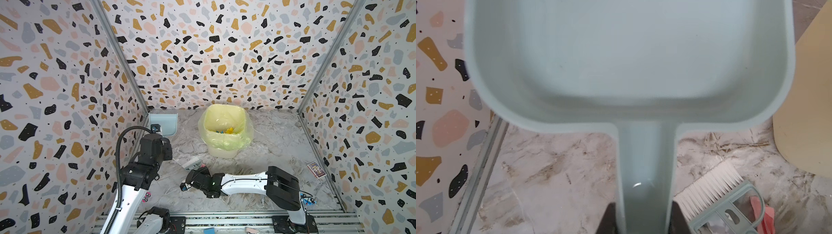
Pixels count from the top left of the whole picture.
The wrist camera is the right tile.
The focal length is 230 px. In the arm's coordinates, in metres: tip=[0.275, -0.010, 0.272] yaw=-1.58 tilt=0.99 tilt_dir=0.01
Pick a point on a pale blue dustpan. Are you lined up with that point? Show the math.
Pale blue dustpan: pixel (627, 6)
Where the gripper would land if lowered vertically: (637, 220)
Error right in the picture ≈ -0.004 m
Error up in the picture ≈ 0.081 m
Picture right, in the arm's axes = (cos(yaw), sin(yaw)) = (cos(-1.58), sin(-1.58)) = (-0.009, -1.000)
Picture up, in the arm's axes = (-sin(yaw), cos(yaw)) = (1.000, -0.009)
Move = error right × picture right + error up × picture up = -0.004 × (-0.009, -1.000) + 0.081 × (1.000, -0.009) = (0.081, 0.003) m
Goal = tip + move = (0.275, -0.010) + (0.081, 0.003) = (0.356, -0.007) m
Distance to move = √(0.081² + 0.003²) = 0.081 m
Lined up (within 0.02 m)? 0.081 ≥ 0.02, so no
